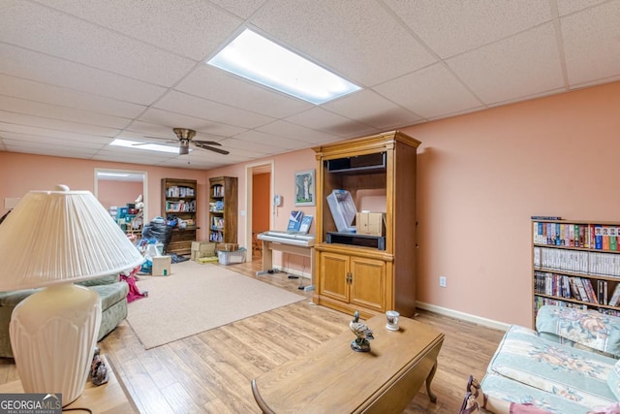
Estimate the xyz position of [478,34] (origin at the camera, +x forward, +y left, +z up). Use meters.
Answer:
(1.67, -1.04, 1.07)

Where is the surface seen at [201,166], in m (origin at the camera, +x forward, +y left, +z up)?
(6.99, 2.81, 1.05)

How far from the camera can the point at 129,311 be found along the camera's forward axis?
3.33 m

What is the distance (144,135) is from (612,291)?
550cm

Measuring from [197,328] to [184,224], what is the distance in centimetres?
478

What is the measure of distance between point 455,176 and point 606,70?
1427 millimetres

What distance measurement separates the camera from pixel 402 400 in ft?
4.92

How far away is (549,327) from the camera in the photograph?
197 cm

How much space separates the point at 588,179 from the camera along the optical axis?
2418mm

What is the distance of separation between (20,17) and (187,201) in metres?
6.28

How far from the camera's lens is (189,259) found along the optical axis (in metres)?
6.64

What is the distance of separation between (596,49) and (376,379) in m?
2.55

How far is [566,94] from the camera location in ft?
8.26

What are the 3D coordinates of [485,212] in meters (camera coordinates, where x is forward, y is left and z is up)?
(2.99, -1.94, -0.06)

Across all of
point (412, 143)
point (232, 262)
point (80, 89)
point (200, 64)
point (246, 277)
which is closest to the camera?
point (200, 64)

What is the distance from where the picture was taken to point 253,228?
26.5 feet

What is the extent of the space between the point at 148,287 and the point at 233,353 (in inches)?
104

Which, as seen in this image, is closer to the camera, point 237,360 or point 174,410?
point 174,410

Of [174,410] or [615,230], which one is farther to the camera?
[615,230]

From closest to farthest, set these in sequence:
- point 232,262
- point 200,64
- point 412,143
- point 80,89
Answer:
point 200,64 < point 80,89 < point 412,143 < point 232,262

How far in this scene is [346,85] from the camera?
8.23 ft

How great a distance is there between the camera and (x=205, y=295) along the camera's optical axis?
395cm

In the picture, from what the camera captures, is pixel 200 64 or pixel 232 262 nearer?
pixel 200 64
